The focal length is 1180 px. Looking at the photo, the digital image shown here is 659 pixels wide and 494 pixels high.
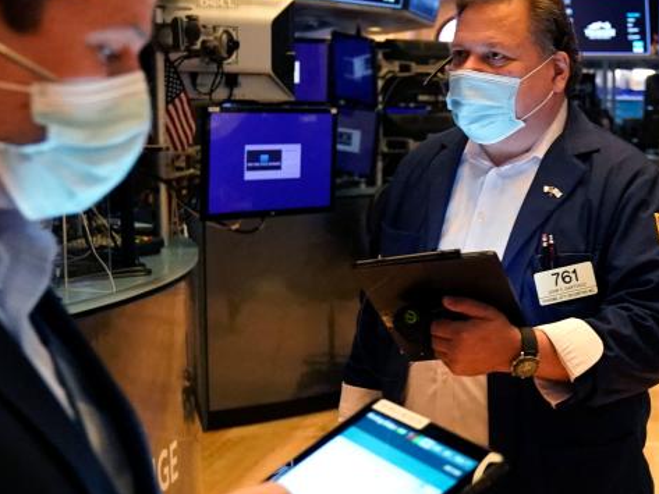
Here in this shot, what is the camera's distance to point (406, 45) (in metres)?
7.36

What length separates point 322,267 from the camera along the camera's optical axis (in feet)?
20.6

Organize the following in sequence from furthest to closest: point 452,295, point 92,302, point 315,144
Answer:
point 315,144
point 92,302
point 452,295

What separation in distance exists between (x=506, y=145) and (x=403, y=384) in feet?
1.69

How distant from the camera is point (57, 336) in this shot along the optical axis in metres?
1.09

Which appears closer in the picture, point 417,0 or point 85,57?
point 85,57

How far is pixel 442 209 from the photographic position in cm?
232

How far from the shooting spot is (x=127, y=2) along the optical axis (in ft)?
3.15

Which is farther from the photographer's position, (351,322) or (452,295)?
(351,322)

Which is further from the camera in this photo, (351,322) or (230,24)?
(351,322)

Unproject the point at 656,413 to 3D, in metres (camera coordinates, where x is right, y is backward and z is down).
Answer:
(1.73, -6.13, 0.88)

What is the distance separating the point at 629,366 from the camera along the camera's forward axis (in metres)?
2.04

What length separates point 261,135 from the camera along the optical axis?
524cm

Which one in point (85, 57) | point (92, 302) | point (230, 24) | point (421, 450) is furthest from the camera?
point (230, 24)

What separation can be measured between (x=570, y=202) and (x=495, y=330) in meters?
0.33

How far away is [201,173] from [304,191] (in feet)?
2.43

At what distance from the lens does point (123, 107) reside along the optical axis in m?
1.02

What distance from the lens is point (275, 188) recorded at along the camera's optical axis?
5450 mm

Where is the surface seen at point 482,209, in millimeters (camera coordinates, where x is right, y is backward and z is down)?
(298, -2278, -73)

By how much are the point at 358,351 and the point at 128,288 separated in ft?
3.83

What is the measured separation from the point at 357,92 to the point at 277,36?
1925 millimetres

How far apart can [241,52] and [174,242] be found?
0.89 meters

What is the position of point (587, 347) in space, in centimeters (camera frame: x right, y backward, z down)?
(44, -200, 17)
